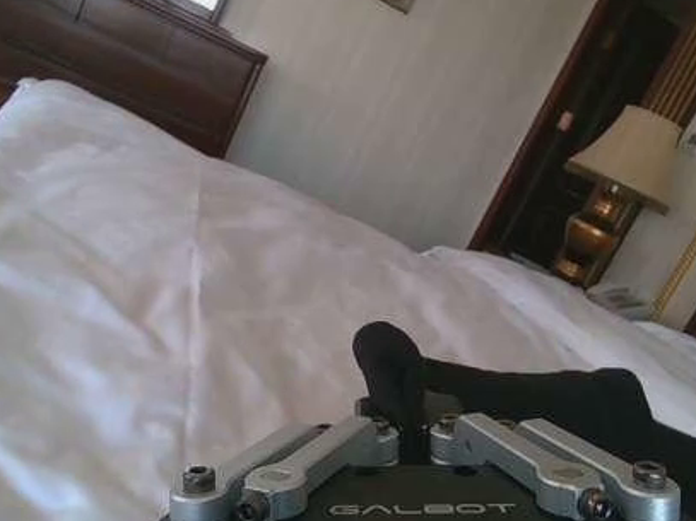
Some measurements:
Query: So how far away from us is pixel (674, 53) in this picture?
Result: 2.90 meters
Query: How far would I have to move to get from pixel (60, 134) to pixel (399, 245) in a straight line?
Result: 0.85 meters
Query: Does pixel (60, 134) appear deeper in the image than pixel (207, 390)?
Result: yep
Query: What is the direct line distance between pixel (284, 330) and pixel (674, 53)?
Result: 2.83 meters
